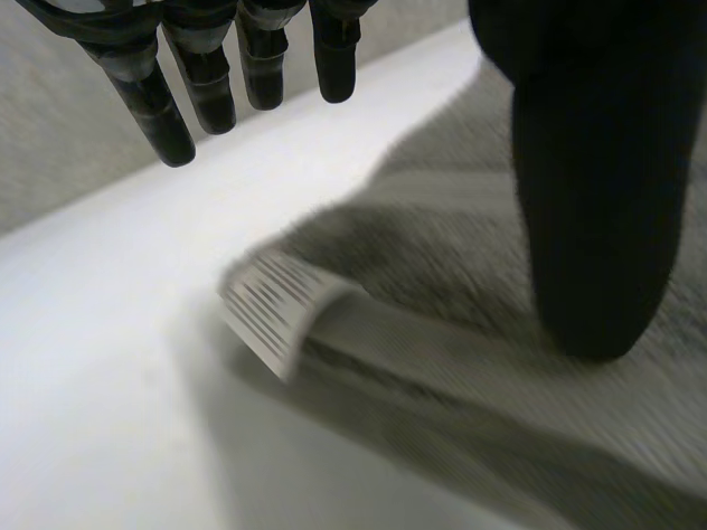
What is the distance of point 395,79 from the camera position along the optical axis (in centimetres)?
69.7

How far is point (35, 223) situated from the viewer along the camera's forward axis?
57.0cm

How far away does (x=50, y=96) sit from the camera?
554 mm

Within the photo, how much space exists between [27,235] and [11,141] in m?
0.120

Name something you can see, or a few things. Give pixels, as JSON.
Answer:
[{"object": "striped label", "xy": [274, 310]}]

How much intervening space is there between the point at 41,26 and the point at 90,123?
0.382 ft

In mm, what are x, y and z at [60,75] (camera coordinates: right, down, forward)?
(-371, -241, 554)

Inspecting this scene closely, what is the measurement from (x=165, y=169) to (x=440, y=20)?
1.954 ft

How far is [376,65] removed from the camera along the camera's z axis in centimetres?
77.3

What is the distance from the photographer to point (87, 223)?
53.2 cm

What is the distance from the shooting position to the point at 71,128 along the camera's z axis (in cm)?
57.5

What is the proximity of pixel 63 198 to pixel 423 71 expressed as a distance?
564 millimetres

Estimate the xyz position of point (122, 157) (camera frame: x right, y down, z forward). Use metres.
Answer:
(-0.326, -0.153, 0.617)

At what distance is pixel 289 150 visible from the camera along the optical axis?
1.854ft

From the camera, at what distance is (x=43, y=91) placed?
21.60 inches
